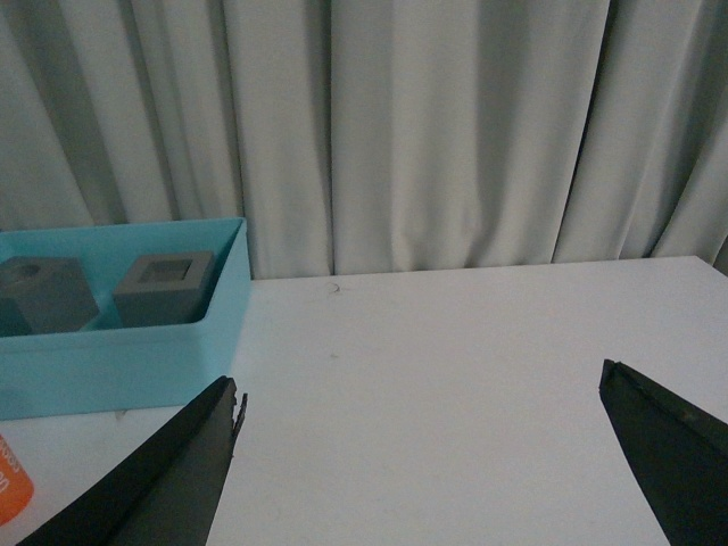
Q: After rotating the image 360 degrees, does the orange cylinder located at (18, 478) appear to the left of the square-recess cube located at (165, 289)?
A: yes
Q: If the screen darkens row by row starting at the bottom, which of the square-recess cube located at (165, 289) or the orange cylinder located at (18, 478) goes dark first?
A: the orange cylinder
Q: Going straight to the orange cylinder located at (18, 478) from the square-recess cube located at (165, 289), does the wrist move toward the image's right or left side?
A: left
